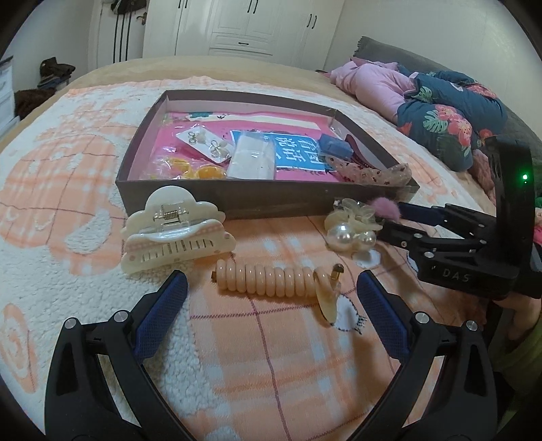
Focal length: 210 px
Operator: Tell me how far into the scene the point at (114, 154) sits, measured from the camera. Use cm. Number only.
Robot: 17.0
Operator: How far into the scene is the point at (143, 196), counting from the camera (cm)? Number only.
Robot: 11.4
Operator: Along the viewing direction, how far away is the point at (388, 78) (cm)? Number only.
Robot: 67.0
Operator: camera distance: the point at (354, 49) less than the point at (177, 253)?
Robot: no
Operator: What depth would a depth sensor at the camera report for the point at (320, 87) (cm)? Number only.
Robot: 82.6
Operator: Would the point at (379, 208) be more than 40 centimeters from the camera in this shot?
Robot: no
Operator: In three-dimensional space, how far apart are the point at (177, 253) and the point at (114, 154) (cm)? Number only.
Robot: 15.6
